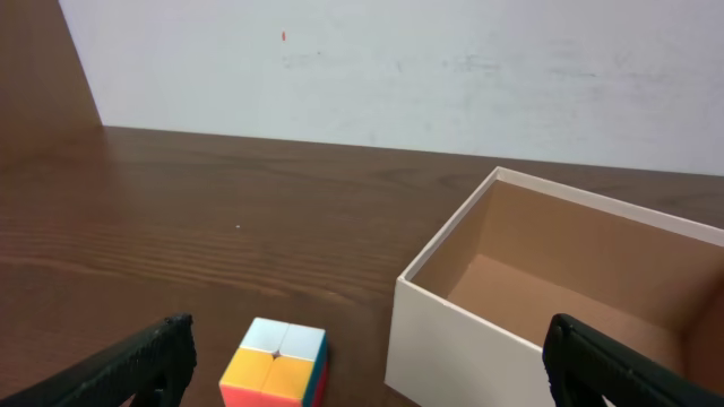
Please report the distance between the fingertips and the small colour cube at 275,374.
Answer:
14.0cm
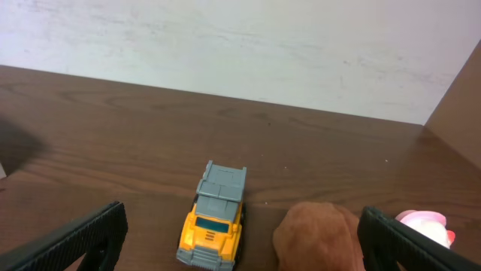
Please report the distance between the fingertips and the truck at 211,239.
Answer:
14.6cm
